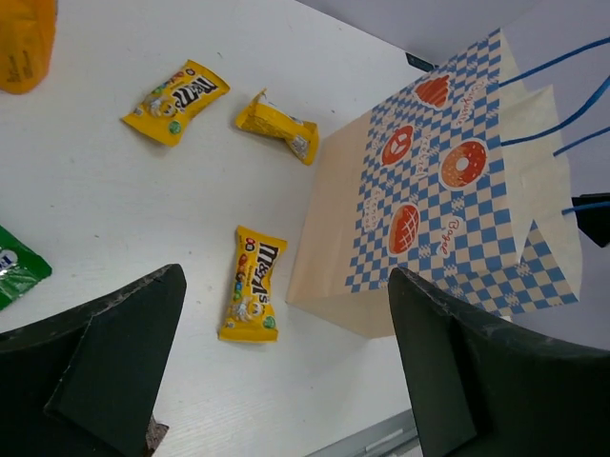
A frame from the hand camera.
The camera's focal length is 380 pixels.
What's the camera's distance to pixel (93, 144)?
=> about 386 millimetres
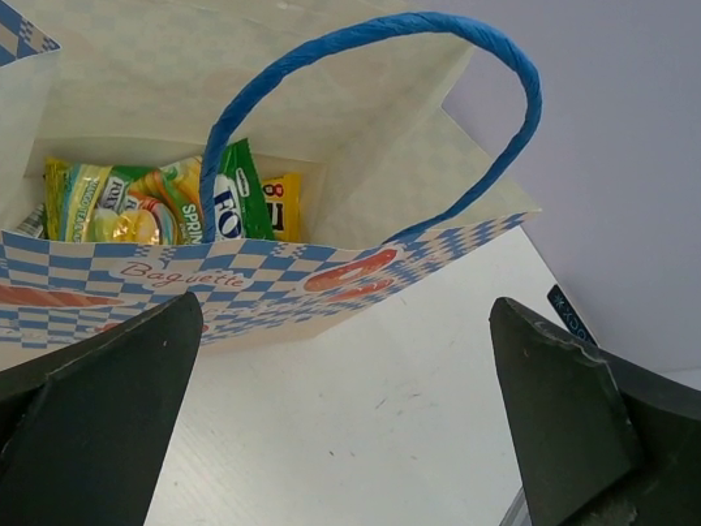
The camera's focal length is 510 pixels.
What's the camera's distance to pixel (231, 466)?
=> about 419 millimetres
